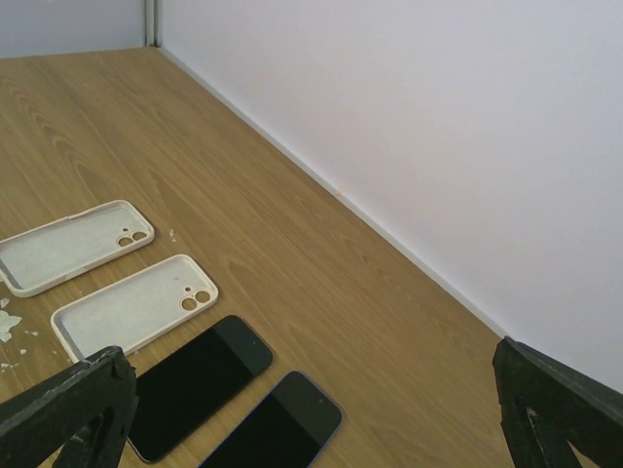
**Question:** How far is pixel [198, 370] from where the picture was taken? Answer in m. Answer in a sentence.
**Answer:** The depth is 0.366 meters.

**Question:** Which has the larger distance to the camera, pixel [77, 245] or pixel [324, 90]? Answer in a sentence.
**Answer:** Pixel [324, 90] is the farther one.

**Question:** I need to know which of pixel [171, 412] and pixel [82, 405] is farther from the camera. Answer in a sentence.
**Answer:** Pixel [171, 412] is more distant.

